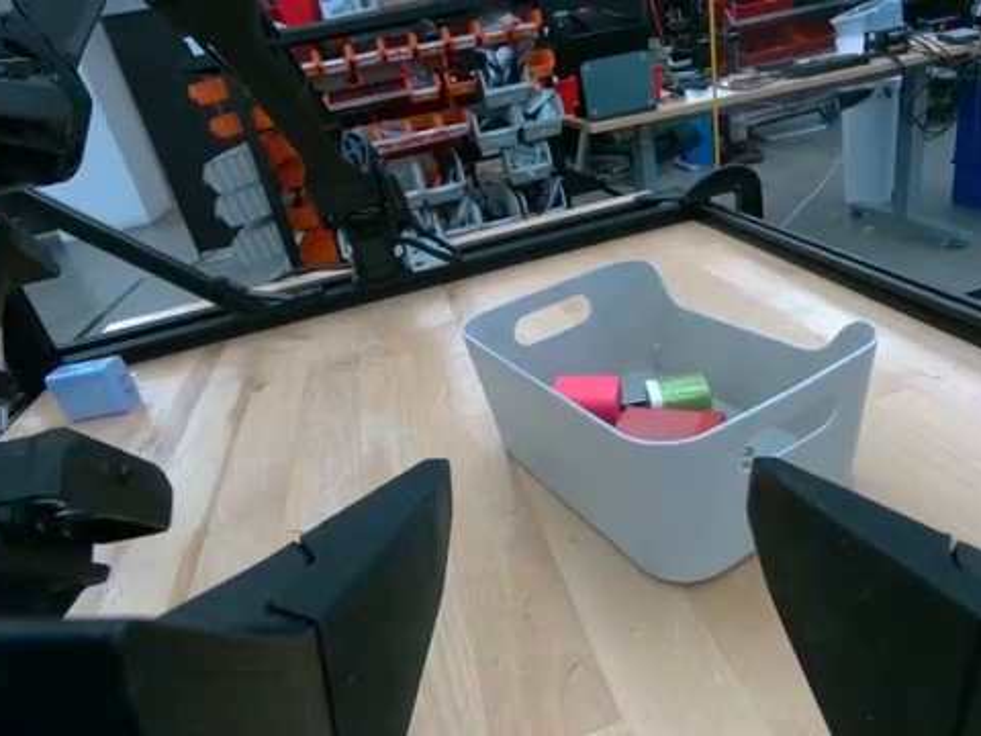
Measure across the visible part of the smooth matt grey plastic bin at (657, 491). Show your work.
Real size ≈ 19.8 cm
Edge pixels: (476, 371), (848, 474)
Size in pixels = √((848 − 476)² + (474 − 371)²) = 386 px
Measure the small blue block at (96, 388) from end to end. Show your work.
Real size ≈ 6.4 cm
Edge pixels: (56, 396), (133, 382)
Size in pixels = √((133 − 56)² + (396 − 382)²) = 78 px
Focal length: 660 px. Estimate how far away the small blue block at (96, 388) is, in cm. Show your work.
Distance from the camera = focal length × real size ÷ size in pixels = 660 × 6.4 ÷ 78 = 54.2 cm
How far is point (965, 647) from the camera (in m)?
0.059
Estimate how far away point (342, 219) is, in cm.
69.6
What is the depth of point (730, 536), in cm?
28.0
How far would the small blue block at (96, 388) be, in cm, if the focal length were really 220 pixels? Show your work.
Distance from the camera = focal length × real size ÷ size in pixels = 220 × 6.4 ÷ 78 = 18.1 cm
